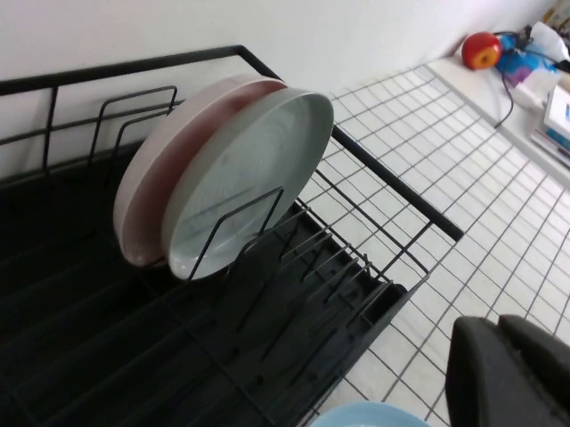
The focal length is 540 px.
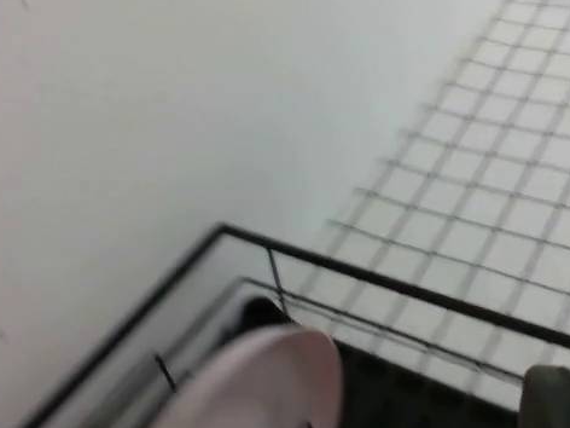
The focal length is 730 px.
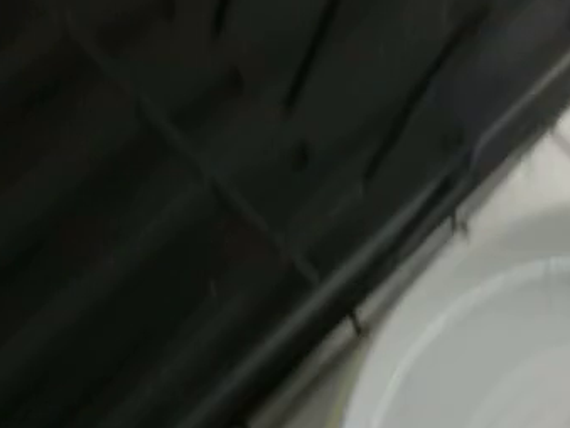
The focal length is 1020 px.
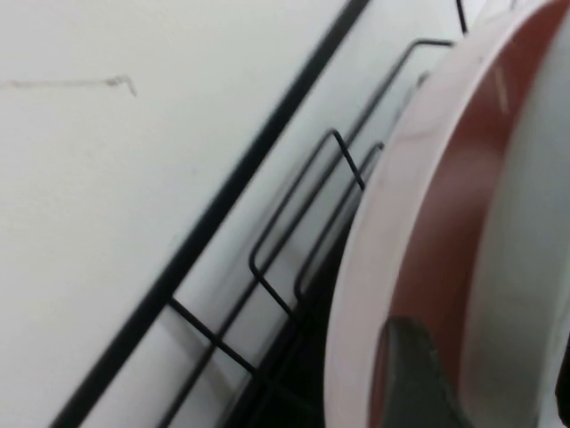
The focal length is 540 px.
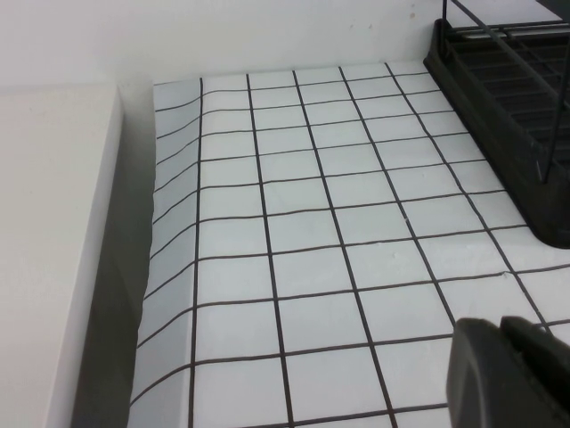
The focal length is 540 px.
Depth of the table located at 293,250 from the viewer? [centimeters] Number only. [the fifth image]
39.5
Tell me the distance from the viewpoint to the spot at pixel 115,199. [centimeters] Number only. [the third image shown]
35.0
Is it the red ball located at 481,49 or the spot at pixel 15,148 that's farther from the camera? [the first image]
red ball located at 481,49
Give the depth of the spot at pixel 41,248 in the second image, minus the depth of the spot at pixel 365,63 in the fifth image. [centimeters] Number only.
-23.5
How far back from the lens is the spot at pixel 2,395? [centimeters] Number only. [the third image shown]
32.1
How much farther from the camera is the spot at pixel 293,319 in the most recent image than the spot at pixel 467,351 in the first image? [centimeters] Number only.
24.3
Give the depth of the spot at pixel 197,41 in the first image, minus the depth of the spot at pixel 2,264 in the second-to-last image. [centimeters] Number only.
34.9
